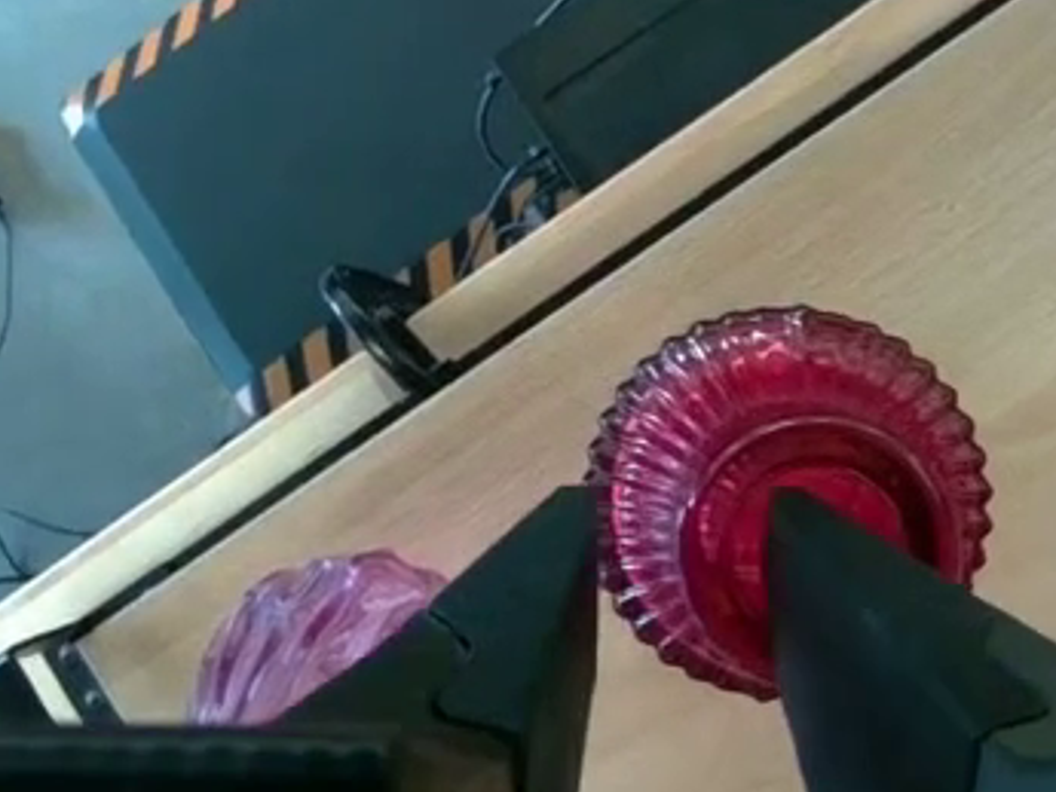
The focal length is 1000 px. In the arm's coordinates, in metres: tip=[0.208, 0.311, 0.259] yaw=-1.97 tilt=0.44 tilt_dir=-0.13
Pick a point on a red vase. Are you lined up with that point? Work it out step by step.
Red vase: at (714, 432)
Spot straight below the gripper: (694, 533)
Gap right in the picture ~ 0.002 m
Gap up in the picture ~ 0.012 m
Picture right, in the arm's axes = (cos(yaw), sin(yaw)) = (cos(-1.97), sin(-1.97)) = (-0.389, -0.921)
Picture up, in the arm's axes = (-sin(yaw), cos(yaw)) = (0.921, -0.389)
Move = gap right * picture right + gap up * picture up = 0.002 * (-0.389, -0.921) + 0.012 * (0.921, -0.389) = (0.010, -0.007) m
Target = tip + move = (0.208, 0.311) + (0.010, -0.007) = (0.218, 0.304) m
Distance to move = sqrt(0.010**2 + (-0.007)**2) = 0.012 m
Lined up (within 0.02 m)? 0.012 < 0.02, so yes
